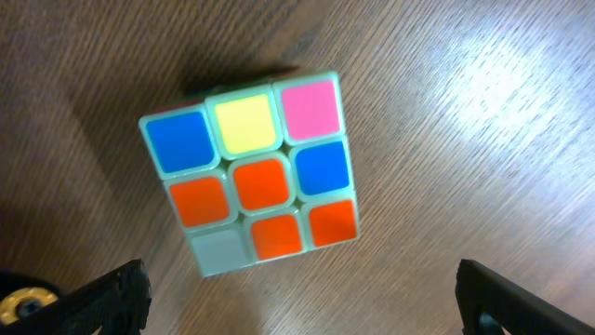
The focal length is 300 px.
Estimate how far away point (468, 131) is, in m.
0.16
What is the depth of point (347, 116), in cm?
14.6
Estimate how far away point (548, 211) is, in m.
0.18
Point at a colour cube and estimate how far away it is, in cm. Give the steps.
Location: (248, 145)
Endpoints: (168, 193), (348, 148)
Apparent size = √((348 − 168)² + (193 − 148)²) = 186 px
True size ≈ 5.5 cm
Depth = focal length × true size / apparent size = 300 × 5.5 / 186 = 8.9 cm
